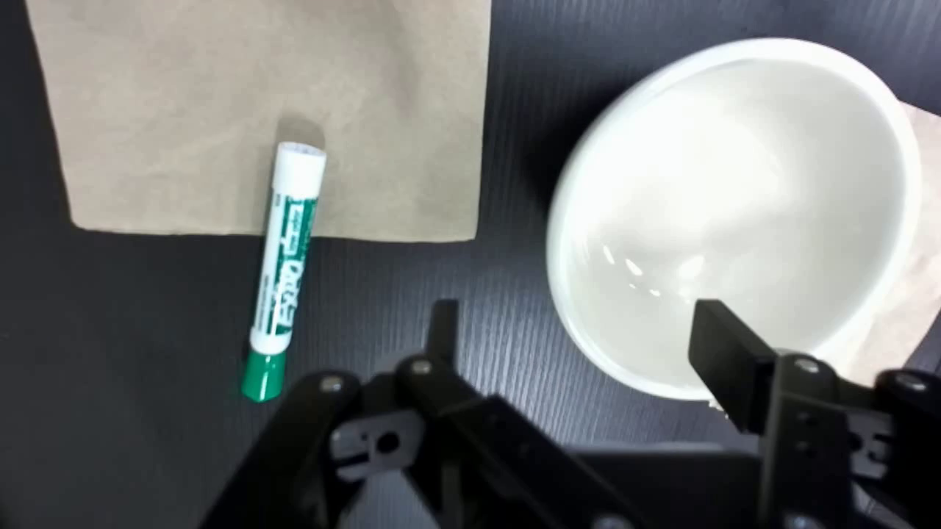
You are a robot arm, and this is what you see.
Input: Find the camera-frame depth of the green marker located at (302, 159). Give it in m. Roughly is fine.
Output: Close to 0.20 m.
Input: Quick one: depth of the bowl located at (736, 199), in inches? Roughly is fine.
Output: It's 10 in away.
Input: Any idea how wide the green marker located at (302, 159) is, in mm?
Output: Around 16 mm across.
